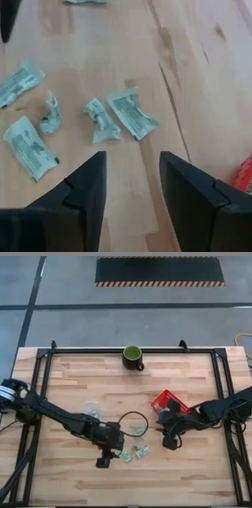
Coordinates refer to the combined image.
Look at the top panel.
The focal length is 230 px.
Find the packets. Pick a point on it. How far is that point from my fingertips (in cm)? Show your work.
Where the fingertips would meet: pixel (139, 164), depth ≈ 10.9 cm
Packets: pixel (102, 120), depth ≈ 22.3 cm
Forward = object depth − fingertip depth = 22.3 − 10.9 = 11.4 cm
Right of the fingertips ≈ -2.5 cm
Down from the fingertips ≈ -2.3 cm
Distance = √(forward² + right² + down²) = √(11.4² + (-2.5)² + (-2.3)²) = 11.9 cm
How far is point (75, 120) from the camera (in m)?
0.23
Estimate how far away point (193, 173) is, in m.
0.08
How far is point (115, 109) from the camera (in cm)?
23.4
